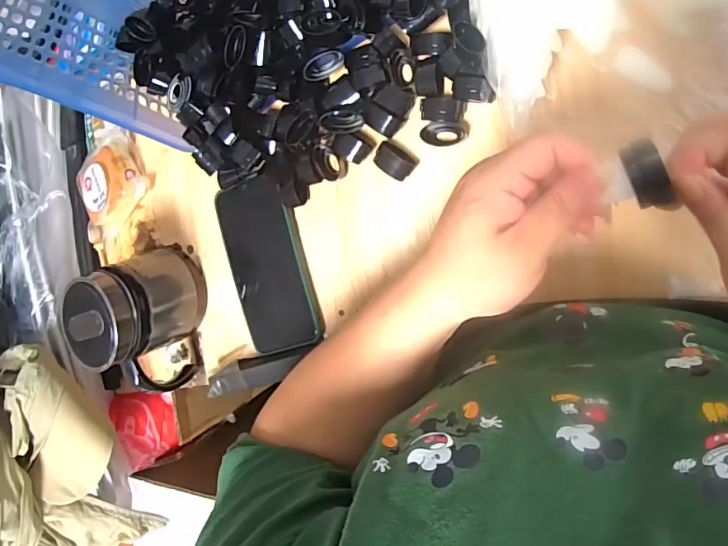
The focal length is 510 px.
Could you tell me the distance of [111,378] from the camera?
1.917 feet

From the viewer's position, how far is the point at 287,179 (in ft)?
1.421

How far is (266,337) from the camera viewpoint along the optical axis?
477 mm

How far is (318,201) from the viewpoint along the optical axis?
442 mm

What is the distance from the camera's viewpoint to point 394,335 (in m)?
0.282

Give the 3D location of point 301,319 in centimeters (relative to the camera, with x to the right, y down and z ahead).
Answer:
(-5.7, 3.9, 45.4)

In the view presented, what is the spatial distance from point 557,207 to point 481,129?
173 mm

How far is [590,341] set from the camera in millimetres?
290

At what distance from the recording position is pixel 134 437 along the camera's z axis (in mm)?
580

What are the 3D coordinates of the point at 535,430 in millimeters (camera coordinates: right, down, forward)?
(74, 69, 206)

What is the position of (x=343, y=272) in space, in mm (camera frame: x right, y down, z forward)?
(-18, -1, 441)

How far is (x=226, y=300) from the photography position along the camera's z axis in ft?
1.689

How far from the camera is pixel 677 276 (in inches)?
13.48
